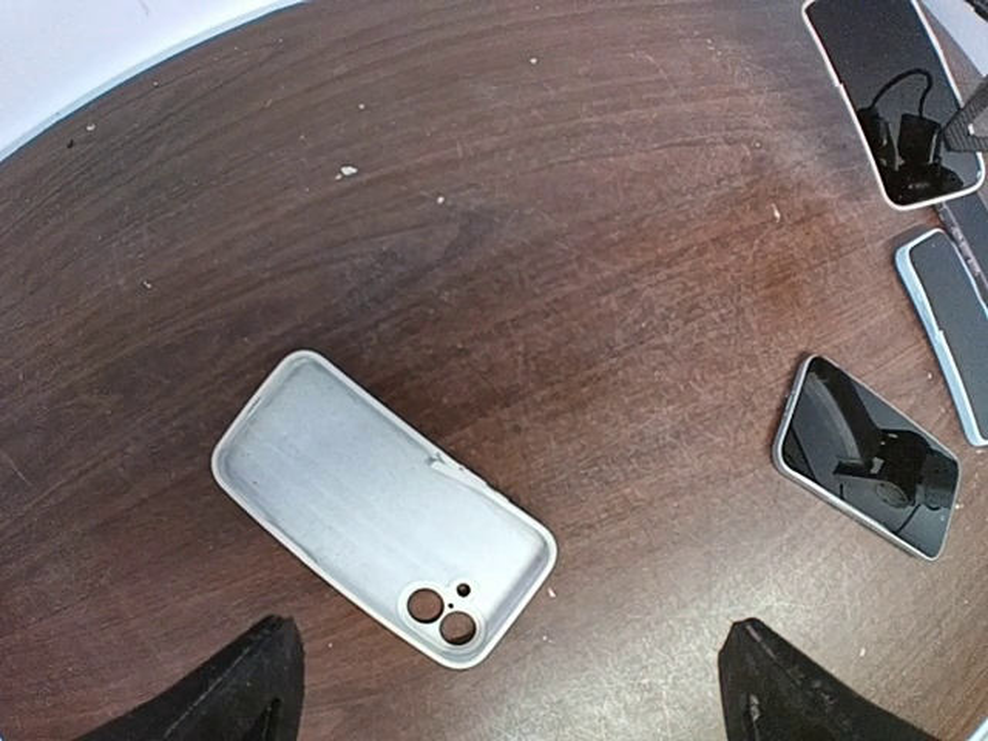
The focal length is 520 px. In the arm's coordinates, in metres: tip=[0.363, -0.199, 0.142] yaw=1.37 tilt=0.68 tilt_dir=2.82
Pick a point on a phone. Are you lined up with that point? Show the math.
Phone: pixel (845, 446)
Going straight down, the gripper lands at: (485, 579)
Error right in the picture ~ 0.194 m
Error up in the picture ~ 0.058 m
Picture right, in the arm's axes = (cos(yaw), sin(yaw)) = (cos(1.37), sin(1.37)) = (0.199, 0.980)
Picture up, in the arm's axes = (-sin(yaw), cos(yaw)) = (-0.980, 0.199)
Move = error right * picture right + error up * picture up = 0.194 * (0.199, 0.980) + 0.058 * (-0.980, 0.199) = (-0.018, 0.202) m
New position = tip + move = (0.363, -0.199) + (-0.018, 0.202) = (0.345, 0.003) m
Length of the move = sqrt((-0.018)**2 + 0.202**2) = 0.203 m
Lined up (within 0.02 m)? 0.203 >= 0.02, so no
